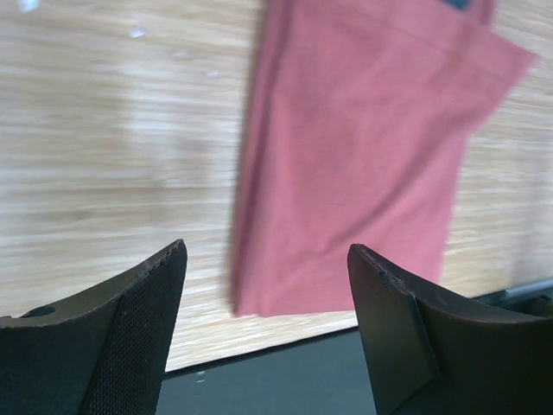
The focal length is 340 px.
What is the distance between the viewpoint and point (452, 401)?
0.071 metres

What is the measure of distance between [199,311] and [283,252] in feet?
0.238

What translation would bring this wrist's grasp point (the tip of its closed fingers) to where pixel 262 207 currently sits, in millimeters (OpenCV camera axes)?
(-7, -20, 85)

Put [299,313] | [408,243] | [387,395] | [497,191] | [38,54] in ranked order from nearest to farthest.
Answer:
[387,395], [38,54], [299,313], [408,243], [497,191]

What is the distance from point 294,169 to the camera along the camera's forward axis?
0.787 ft

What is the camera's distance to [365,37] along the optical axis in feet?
0.792

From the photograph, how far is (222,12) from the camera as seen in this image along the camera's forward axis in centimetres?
19.6

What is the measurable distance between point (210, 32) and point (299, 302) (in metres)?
0.197

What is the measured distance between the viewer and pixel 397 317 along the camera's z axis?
0.094m

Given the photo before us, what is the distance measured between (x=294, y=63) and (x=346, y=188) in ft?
0.324

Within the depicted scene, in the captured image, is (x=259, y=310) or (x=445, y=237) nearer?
(x=259, y=310)

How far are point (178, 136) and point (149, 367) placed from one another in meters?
0.135

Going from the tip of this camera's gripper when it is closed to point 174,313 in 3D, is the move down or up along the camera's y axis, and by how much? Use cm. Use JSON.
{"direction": "down", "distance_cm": 2.2}

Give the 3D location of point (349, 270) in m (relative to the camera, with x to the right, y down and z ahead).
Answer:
(0.032, 0.027, 0.149)

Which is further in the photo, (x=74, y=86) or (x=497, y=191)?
(x=497, y=191)

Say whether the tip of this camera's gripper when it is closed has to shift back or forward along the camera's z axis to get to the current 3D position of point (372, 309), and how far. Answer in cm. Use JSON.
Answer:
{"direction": "back", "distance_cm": 3.3}

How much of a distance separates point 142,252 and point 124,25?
0.127 m

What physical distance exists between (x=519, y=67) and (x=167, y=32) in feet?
1.071

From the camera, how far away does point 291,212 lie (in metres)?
0.247

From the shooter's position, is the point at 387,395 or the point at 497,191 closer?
the point at 387,395

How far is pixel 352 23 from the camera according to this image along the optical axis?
0.770ft

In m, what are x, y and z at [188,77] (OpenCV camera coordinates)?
(-0.051, -0.077, 0.196)

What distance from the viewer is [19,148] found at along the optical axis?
0.169 meters

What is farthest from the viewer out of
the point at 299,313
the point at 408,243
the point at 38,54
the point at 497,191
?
the point at 497,191

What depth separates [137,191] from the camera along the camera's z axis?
198 millimetres

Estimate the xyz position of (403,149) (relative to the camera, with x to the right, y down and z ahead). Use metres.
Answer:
(0.104, -0.050, 0.281)

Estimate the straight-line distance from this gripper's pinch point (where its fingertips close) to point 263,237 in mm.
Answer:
92
